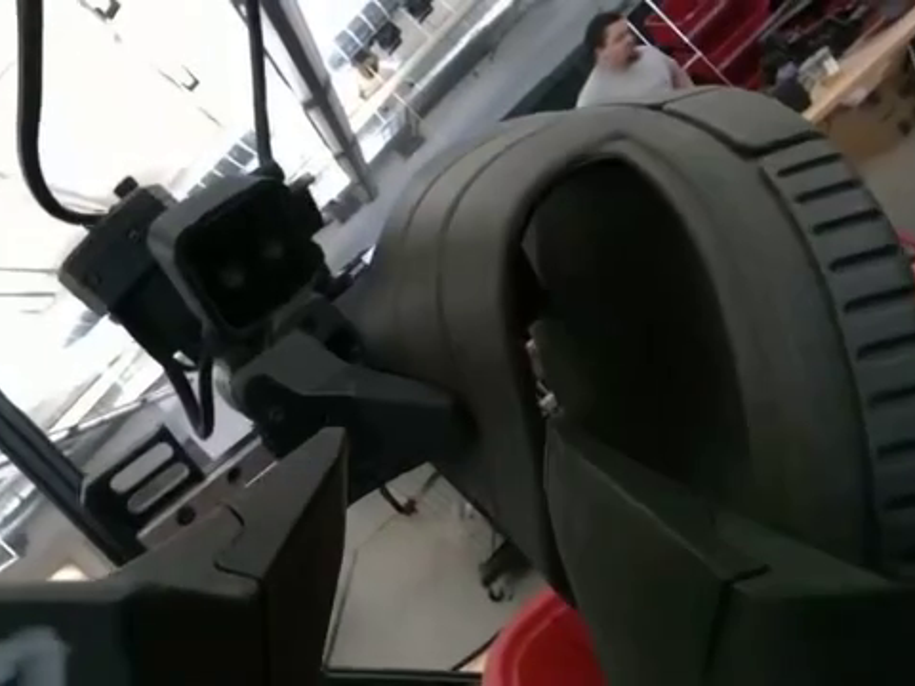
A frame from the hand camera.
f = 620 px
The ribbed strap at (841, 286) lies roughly 2.7 inches from the fingertips.
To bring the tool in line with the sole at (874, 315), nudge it right.
